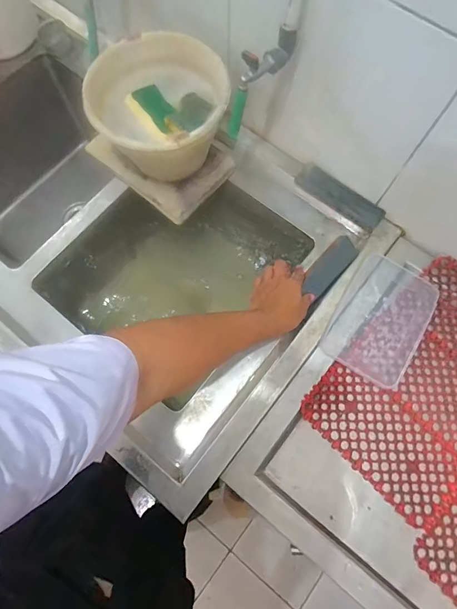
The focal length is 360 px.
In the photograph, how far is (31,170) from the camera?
110.5 cm

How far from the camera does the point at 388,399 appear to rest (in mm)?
677

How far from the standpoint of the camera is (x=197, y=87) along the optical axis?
71.9 cm

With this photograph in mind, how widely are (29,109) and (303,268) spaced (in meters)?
0.873

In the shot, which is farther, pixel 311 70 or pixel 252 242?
pixel 252 242

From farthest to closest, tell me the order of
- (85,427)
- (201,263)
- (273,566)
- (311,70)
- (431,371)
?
(273,566) > (201,263) > (431,371) > (311,70) > (85,427)

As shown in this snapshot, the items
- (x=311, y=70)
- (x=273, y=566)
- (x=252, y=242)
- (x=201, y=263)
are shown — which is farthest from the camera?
(x=273, y=566)

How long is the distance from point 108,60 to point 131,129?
119mm

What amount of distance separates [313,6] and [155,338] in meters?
0.540

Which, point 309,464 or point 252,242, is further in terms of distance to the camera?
point 252,242

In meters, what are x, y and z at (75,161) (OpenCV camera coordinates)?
(-0.496, -0.464, 1.172)

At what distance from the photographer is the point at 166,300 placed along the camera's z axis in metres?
0.912

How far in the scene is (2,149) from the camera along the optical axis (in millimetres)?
1005

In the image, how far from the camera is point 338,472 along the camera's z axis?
646mm

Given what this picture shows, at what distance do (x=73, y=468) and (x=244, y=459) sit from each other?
432 millimetres

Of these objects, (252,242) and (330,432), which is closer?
(330,432)

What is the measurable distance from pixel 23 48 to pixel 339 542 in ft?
4.431

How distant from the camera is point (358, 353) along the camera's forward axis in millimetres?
695

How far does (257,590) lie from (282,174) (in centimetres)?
141.9

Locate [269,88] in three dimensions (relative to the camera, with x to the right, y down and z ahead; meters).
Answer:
(0.082, -0.428, 0.717)

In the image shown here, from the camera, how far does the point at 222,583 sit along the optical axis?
131.1 centimetres

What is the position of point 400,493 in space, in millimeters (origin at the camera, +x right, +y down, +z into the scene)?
(300, 331, 633)

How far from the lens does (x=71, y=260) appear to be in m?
0.796
